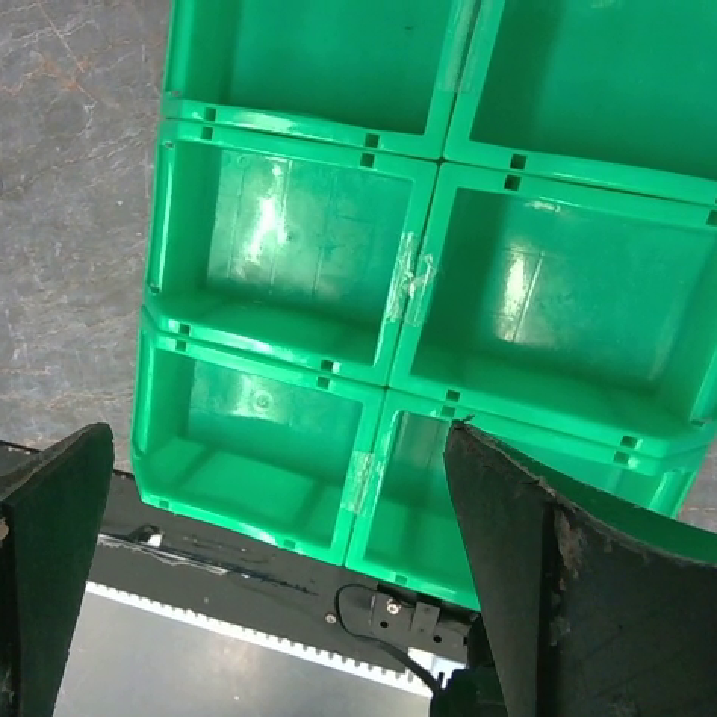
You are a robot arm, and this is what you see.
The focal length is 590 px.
In reality, the green tray at x=285, y=241 is 12 cm wide.
In this image, the depth of the green tray at x=285, y=241 is roughly 40 cm.
